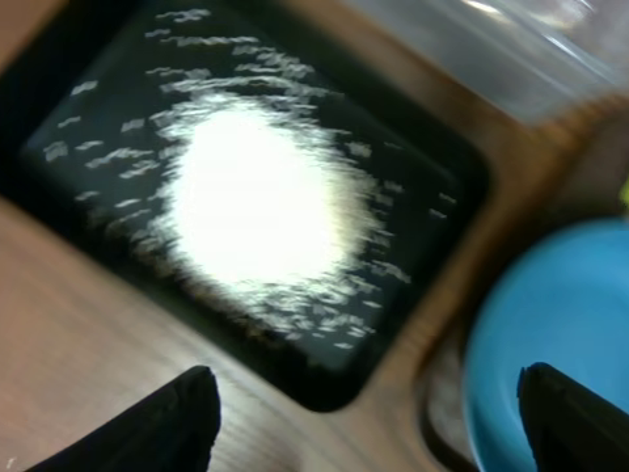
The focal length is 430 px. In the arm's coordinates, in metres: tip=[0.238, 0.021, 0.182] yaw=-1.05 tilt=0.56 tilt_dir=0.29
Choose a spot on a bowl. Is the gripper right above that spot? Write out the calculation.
Bowl: pixel (625, 342)
Going straight down, the gripper lands at: (322, 312)
Gap right in the picture: about 0.217 m
Gap up in the picture: about -0.022 m
Picture right, in the arm's axes = (cos(yaw), sin(yaw)) = (cos(-1.05), sin(-1.05)) = (0.498, -0.867)
Picture up, in the arm's axes = (-sin(yaw), cos(yaw)) = (0.867, 0.498)
Move = gap right * picture right + gap up * picture up = 0.217 * (0.498, -0.867) + (-0.022) * (0.867, 0.498) = (0.089, -0.199) m
New position = tip + move = (0.238, 0.021) + (0.089, -0.199) = (0.327, -0.178) m
Length of the move = sqrt(0.089^2 + (-0.199)^2) = 0.218 m
Lined up (within 0.02 m)? 0.218 >= 0.02, so no
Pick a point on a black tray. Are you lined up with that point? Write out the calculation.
Black tray: pixel (22, 118)
Going straight down, the gripper lands at: (322, 312)
Gap right in the picture: about -0.189 m
Gap up in the picture: about 0.120 m
Picture right, in the arm's axes = (cos(yaw), sin(yaw)) = (cos(-1.05), sin(-1.05)) = (0.498, -0.867)
Picture up, in the arm's axes = (-sin(yaw), cos(yaw)) = (0.867, 0.498)
Move = gap right * picture right + gap up * picture up = -0.189 * (0.498, -0.867) + 0.120 * (0.867, 0.498) = (0.010, 0.224) m
New position = tip + move = (0.238, 0.021) + (0.010, 0.224) = (0.248, 0.245) m
Length of the move = sqrt(0.010^2 + 0.224^2) = 0.224 m
Lined up (within 0.02 m)? 0.224 >= 0.02, so no
